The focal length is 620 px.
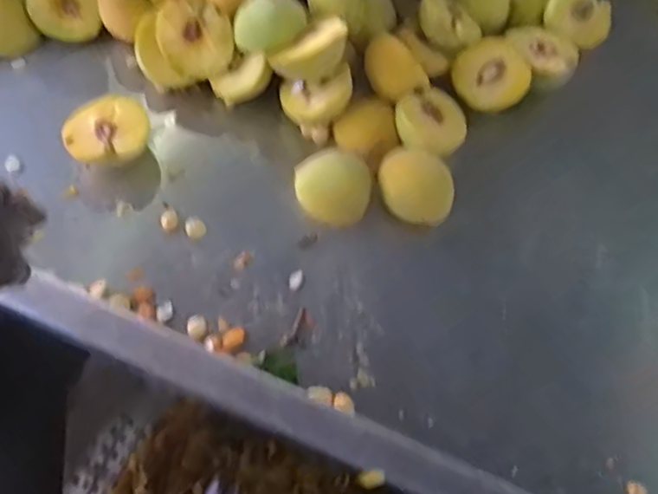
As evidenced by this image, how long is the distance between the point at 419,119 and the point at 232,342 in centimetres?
23.0

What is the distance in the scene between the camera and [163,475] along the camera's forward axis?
0.696 m

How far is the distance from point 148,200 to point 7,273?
0.186 m

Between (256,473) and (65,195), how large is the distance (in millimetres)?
373

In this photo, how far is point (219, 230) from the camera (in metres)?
0.470

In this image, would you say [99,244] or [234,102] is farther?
[234,102]

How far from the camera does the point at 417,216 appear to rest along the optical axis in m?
0.479

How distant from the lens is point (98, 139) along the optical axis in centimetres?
47.3

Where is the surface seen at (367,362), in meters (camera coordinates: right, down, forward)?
(0.027, 0.081, 0.432)

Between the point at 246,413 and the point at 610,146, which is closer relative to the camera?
the point at 246,413

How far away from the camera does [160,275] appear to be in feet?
1.485

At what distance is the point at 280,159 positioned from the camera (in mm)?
514

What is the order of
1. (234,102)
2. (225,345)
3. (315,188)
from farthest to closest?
(234,102), (315,188), (225,345)

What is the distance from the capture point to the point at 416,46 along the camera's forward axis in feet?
1.739

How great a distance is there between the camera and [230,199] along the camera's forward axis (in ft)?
1.591

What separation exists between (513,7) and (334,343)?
0.364 metres

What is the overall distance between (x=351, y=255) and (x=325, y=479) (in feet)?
1.028

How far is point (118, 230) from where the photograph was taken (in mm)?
473

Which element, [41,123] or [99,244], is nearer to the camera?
[99,244]

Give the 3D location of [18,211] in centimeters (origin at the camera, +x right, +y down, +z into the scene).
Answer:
(-15.5, -1.8, 30.9)

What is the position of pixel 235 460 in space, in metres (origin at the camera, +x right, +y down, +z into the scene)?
(-0.104, 0.239, 0.694)

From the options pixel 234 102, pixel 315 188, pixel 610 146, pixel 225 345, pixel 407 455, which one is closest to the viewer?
pixel 407 455

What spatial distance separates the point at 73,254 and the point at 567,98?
500 millimetres
